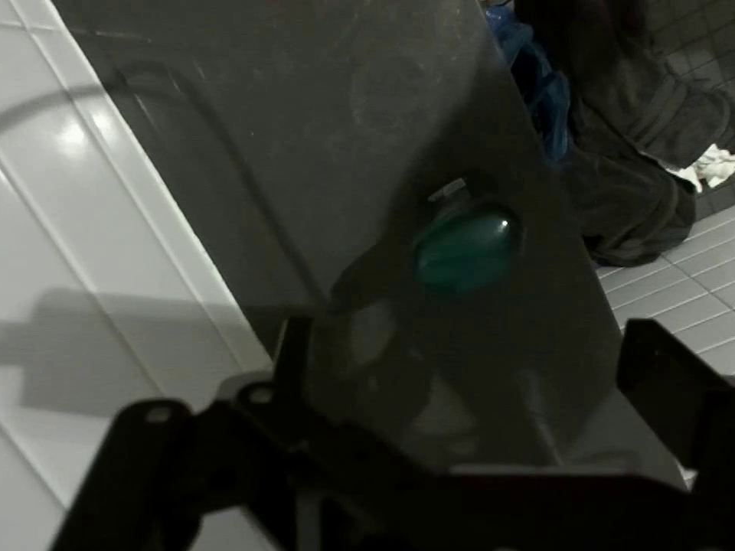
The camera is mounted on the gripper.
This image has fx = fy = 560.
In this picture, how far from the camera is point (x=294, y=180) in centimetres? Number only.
34.0
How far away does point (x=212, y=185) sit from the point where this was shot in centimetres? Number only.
34.7
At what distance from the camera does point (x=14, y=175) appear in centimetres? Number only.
24.4
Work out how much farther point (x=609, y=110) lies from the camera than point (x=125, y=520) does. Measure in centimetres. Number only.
102.8
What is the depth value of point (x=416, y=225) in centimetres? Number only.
34.3
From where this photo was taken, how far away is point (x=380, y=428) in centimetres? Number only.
39.9
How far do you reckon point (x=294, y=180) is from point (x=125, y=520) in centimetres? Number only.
27.6
